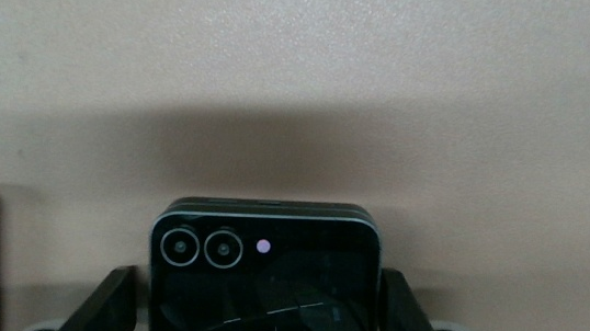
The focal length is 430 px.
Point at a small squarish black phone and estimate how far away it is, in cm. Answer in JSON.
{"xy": [264, 286], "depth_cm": 12.8}
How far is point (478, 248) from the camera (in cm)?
14.3
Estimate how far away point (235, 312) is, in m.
0.128
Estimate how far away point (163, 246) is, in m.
0.126
